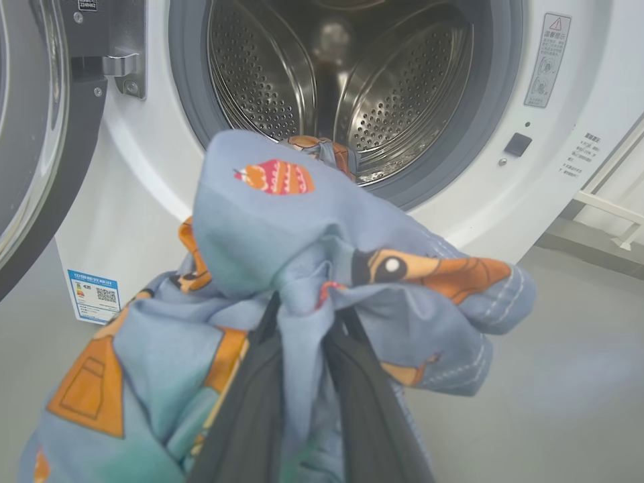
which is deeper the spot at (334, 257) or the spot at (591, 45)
spot at (591, 45)
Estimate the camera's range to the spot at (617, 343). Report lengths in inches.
36.0
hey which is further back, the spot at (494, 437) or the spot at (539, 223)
spot at (494, 437)
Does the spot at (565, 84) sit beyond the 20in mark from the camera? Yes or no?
No.
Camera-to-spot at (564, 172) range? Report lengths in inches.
13.8
